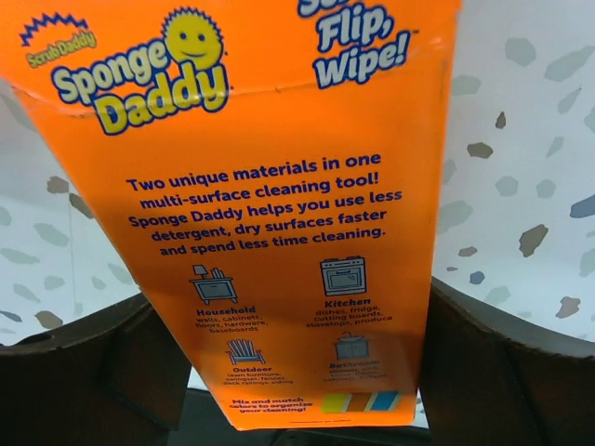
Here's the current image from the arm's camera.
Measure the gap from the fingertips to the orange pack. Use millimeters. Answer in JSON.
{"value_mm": 91}
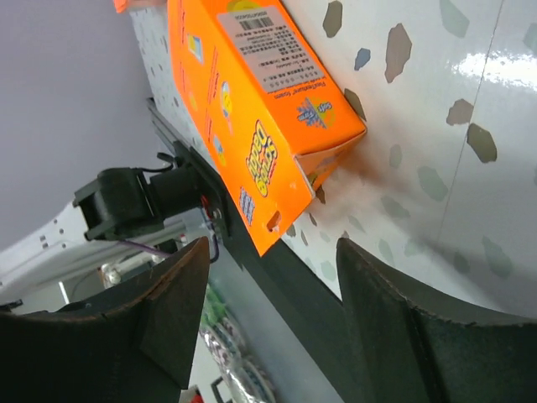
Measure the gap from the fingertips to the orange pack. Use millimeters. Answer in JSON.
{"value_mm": 54}
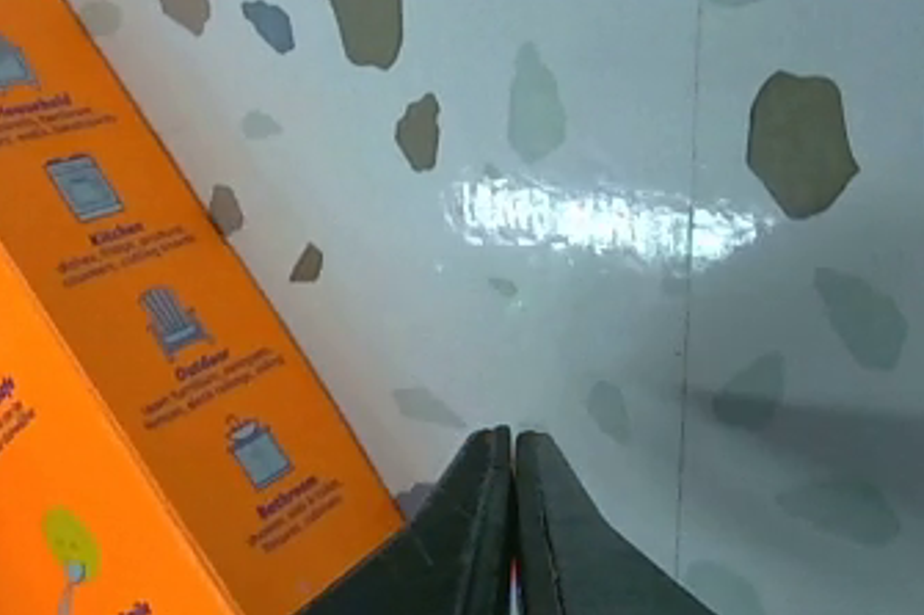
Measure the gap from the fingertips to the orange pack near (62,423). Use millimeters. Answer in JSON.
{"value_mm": 77}
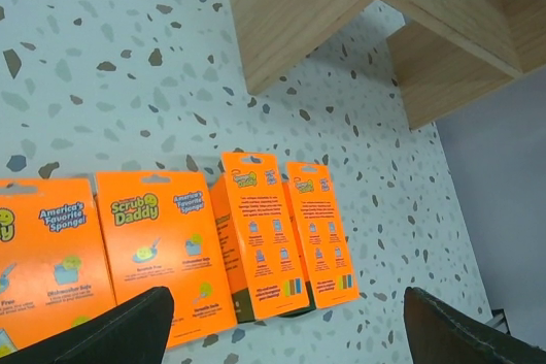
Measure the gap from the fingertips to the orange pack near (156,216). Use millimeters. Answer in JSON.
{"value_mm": 236}
